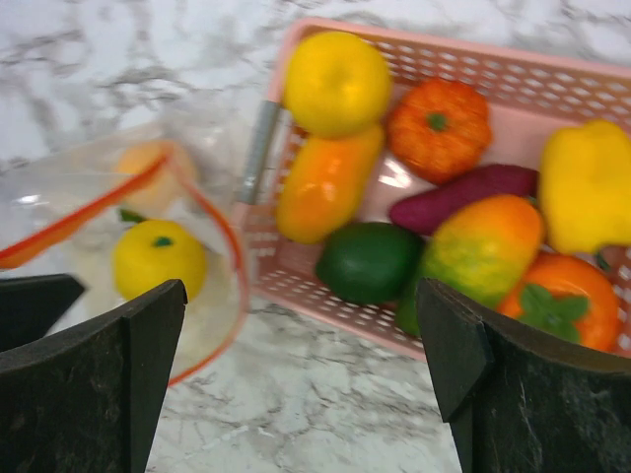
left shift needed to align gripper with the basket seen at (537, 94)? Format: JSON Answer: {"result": false}
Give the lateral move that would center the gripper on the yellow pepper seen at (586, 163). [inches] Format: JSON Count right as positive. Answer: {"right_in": 7}
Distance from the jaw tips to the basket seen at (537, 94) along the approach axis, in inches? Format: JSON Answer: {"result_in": 7}
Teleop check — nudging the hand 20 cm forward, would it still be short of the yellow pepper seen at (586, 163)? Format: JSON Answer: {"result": false}
